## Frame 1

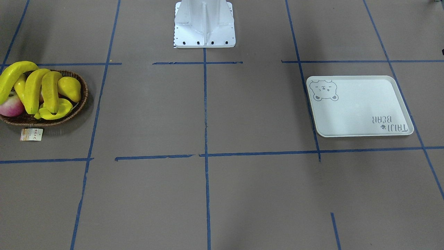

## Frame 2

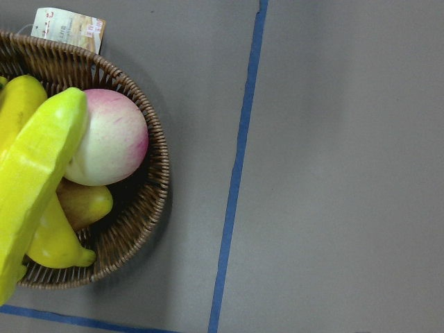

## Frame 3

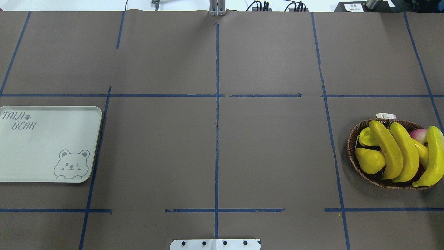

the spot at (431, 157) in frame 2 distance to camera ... 0.33 m
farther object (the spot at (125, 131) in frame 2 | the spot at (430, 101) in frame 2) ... the spot at (430, 101) in frame 2
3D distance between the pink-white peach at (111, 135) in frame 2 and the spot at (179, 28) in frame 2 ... 0.14 m
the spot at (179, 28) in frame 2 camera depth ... 0.32 m
